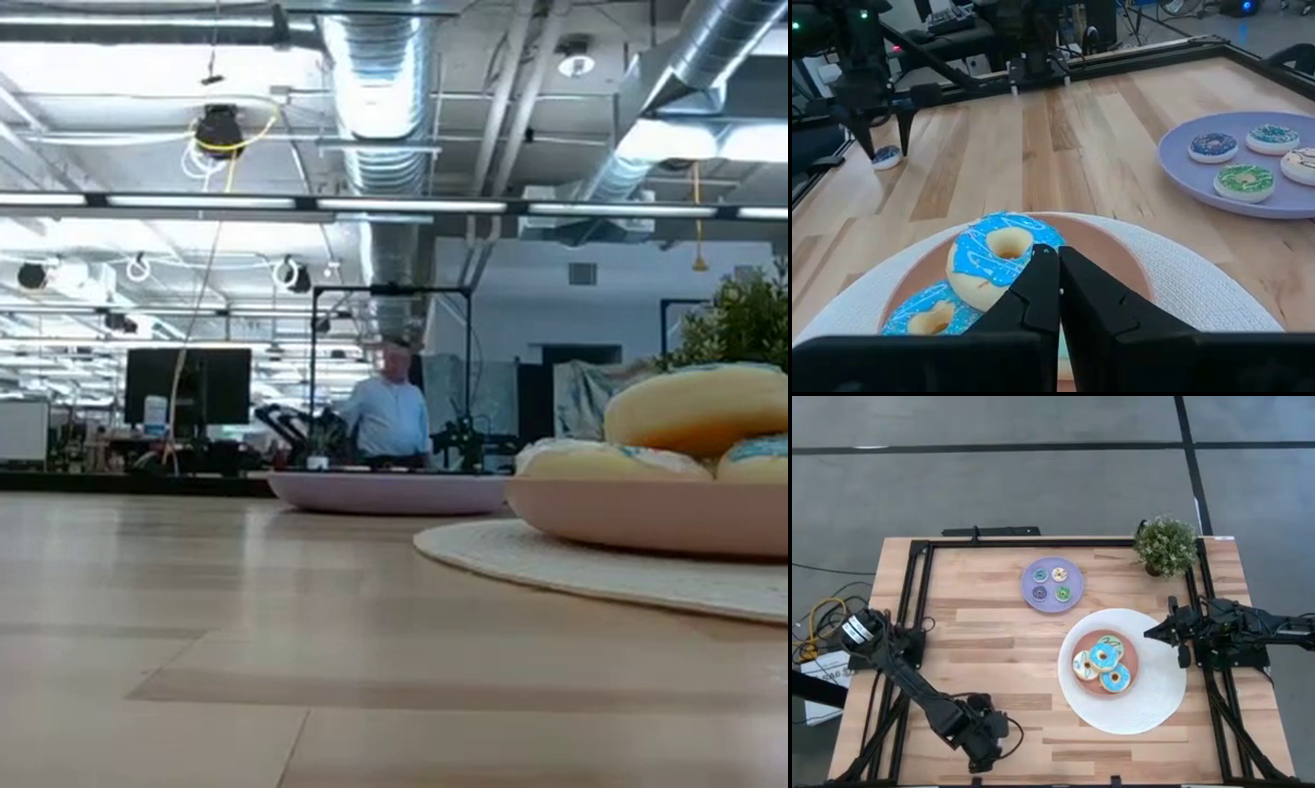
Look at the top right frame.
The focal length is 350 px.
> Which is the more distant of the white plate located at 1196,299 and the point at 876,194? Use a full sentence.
For the white plate located at 1196,299 versus the point at 876,194, the deeper object is the point at 876,194.
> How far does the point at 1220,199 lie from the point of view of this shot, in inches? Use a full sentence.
From the lens, the point at 1220,199 is about 13.1 inches away.
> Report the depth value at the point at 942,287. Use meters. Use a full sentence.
Looking through the camera, the point at 942,287 is about 0.252 meters away.
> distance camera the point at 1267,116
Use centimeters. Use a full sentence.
Along the camera's viewing axis, the point at 1267,116 is 44.9 centimeters out.
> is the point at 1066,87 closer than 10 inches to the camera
no
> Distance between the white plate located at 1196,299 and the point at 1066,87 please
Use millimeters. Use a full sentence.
The white plate located at 1196,299 and the point at 1066,87 are 539 millimeters apart.
